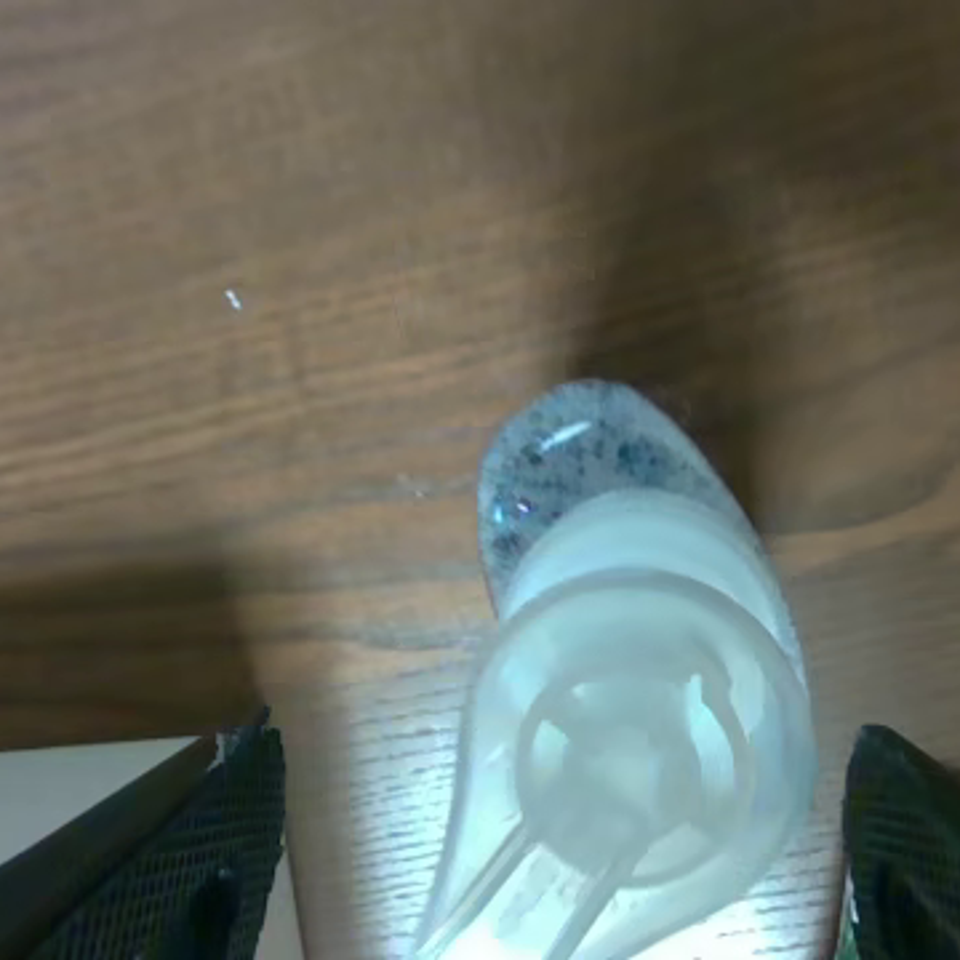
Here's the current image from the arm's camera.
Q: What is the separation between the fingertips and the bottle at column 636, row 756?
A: 0.6 inches
